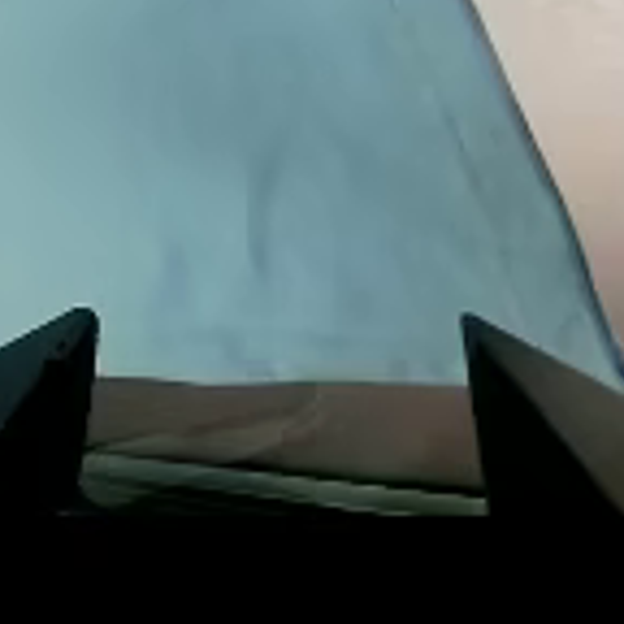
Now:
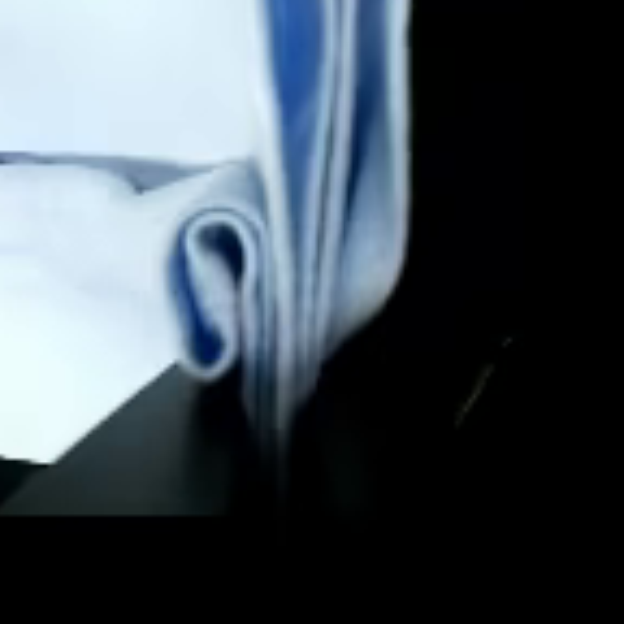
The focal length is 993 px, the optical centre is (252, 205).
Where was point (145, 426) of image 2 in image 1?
on the gripper
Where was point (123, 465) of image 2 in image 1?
on the gripper
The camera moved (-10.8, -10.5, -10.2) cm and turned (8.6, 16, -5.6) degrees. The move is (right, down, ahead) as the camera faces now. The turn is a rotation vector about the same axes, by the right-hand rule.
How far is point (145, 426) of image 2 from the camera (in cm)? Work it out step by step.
Match in image 1: it moves with the camera, so can't triangulate
Depth: about 12.2 cm
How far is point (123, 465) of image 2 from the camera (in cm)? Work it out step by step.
Match in image 1: it moves with the camera, so can't triangulate
Depth: about 11.3 cm
